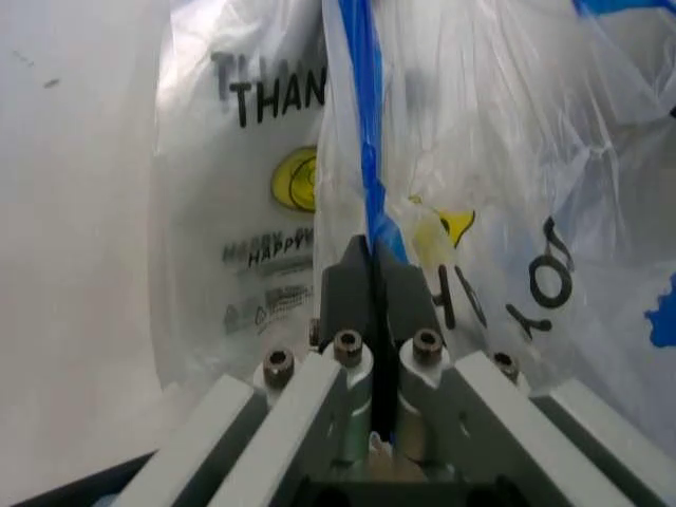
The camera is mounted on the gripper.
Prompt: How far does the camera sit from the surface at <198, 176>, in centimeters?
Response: approximately 31.9 cm

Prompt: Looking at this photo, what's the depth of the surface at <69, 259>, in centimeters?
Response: approximately 34.3 cm

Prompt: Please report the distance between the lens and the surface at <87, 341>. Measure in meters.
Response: approximately 0.387 m

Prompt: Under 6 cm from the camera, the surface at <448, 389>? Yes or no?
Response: no

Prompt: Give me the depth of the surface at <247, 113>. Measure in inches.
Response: approximately 12.8 in

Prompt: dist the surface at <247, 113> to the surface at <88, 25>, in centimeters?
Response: approximately 13.6 cm

